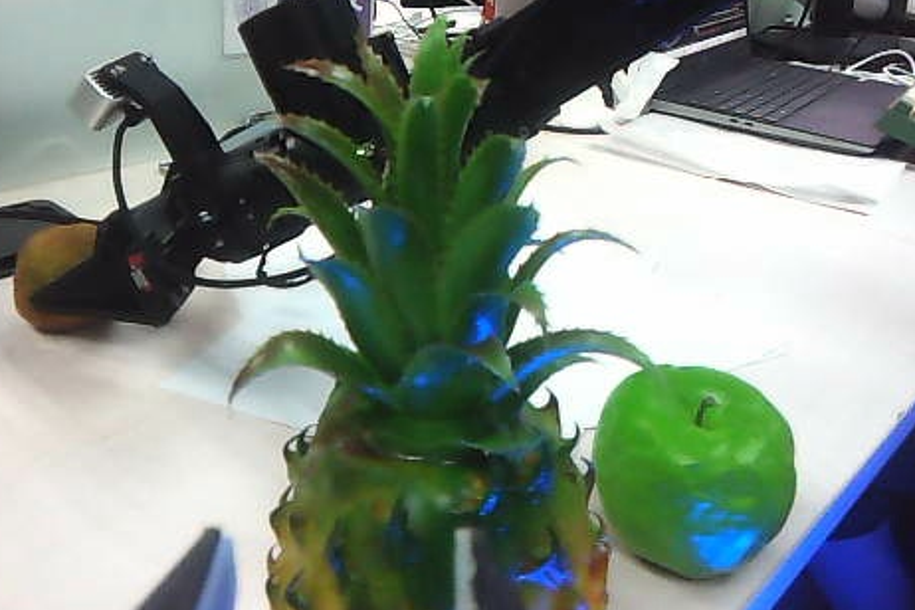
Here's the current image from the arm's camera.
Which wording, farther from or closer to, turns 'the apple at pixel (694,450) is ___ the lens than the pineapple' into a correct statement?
farther from
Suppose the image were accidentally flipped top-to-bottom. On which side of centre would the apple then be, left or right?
right
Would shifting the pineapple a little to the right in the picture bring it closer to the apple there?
yes
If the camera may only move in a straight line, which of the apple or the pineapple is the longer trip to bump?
the apple
